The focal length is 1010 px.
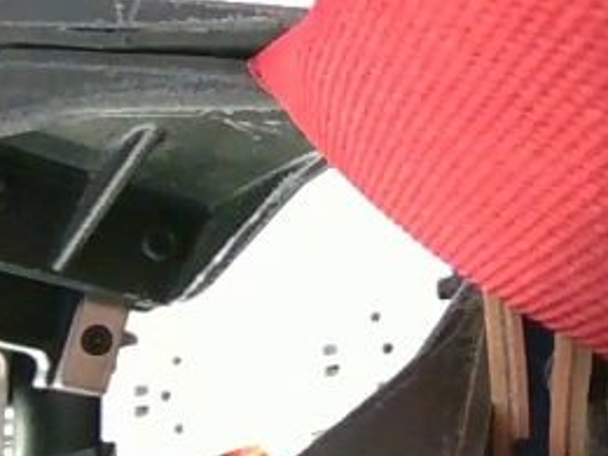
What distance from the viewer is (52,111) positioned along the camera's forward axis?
15.4 cm

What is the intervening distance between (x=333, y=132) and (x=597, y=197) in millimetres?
32

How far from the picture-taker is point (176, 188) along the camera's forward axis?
0.598 feet

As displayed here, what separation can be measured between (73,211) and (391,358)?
1.044ft

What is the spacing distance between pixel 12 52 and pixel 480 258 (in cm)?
8.9

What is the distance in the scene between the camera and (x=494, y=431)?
10.6cm

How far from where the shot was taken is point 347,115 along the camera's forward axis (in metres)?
0.110

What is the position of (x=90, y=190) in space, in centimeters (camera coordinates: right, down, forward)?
(-3.5, -0.7, 18.4)

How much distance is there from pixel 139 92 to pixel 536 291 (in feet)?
0.234

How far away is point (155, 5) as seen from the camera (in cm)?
15.5

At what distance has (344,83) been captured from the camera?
11.0 cm

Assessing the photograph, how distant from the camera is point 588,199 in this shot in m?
0.093

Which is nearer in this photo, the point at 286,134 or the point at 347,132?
the point at 347,132

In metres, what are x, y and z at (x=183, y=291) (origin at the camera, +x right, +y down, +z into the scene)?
(-0.021, 0.012, 0.198)

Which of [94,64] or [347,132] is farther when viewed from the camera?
[94,64]

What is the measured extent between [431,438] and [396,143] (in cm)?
3.3

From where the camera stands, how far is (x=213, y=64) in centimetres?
14.7

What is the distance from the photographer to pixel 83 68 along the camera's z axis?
0.155m

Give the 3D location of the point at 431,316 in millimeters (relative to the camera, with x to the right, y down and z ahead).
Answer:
(62, 43, 488)
